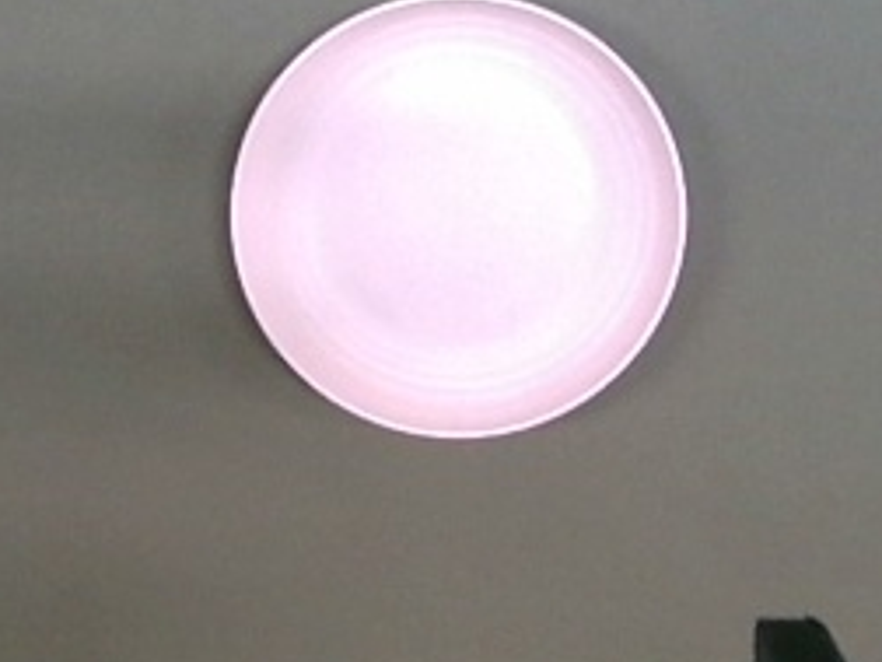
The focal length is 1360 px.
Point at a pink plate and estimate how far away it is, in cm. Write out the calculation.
Position in the image: (456, 218)
Edges: (232, 215), (684, 215)
Span in the image = 684 - 232 = 452 px
True span ~ 19.5 cm
Distance from the camera = focal length * true span / span in the image = 1360 * 19.5 / 452 = 58.7 cm
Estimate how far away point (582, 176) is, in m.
0.595
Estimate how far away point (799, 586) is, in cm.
63.3
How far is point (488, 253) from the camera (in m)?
0.602
